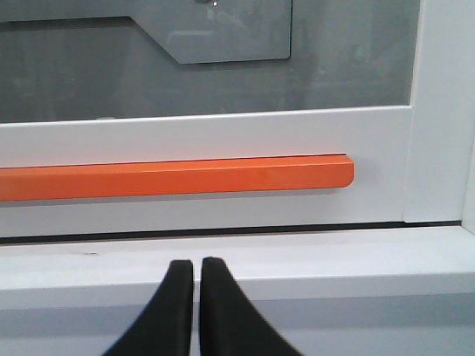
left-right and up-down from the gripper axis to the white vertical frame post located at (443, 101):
Right 19.7 cm; up 0.9 cm.
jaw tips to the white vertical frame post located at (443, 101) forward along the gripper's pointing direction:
24.2 cm.
